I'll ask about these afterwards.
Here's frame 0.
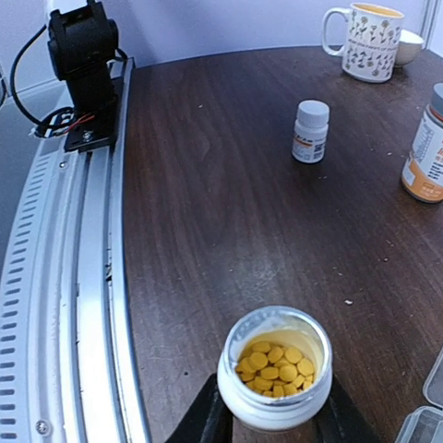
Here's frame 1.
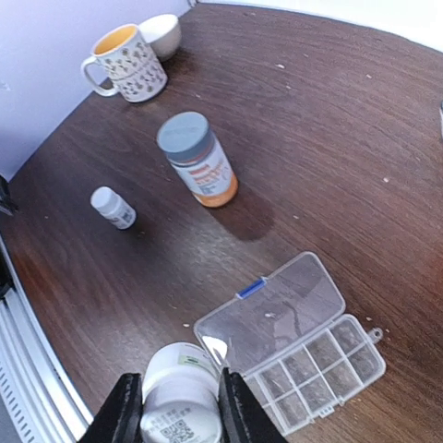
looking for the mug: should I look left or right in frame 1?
Left
